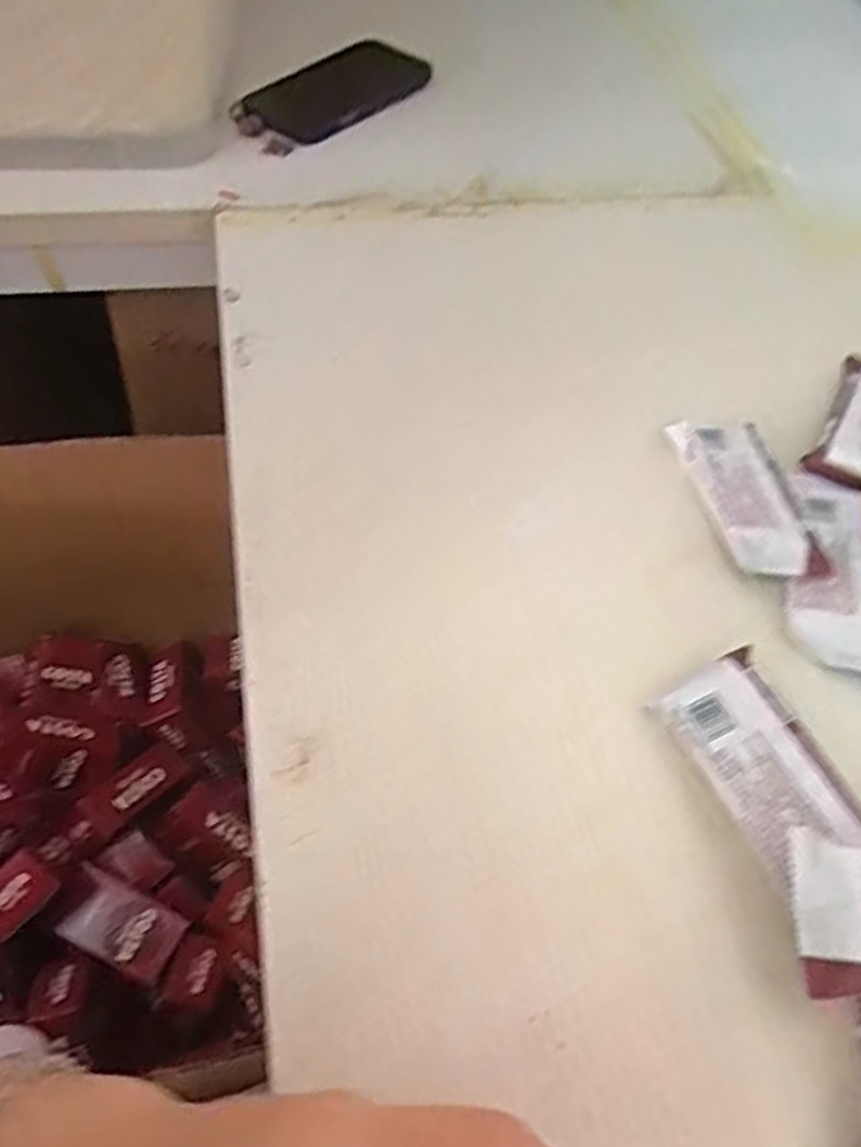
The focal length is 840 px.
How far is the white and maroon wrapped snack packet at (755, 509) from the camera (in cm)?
42.3
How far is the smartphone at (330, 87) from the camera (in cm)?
66.2
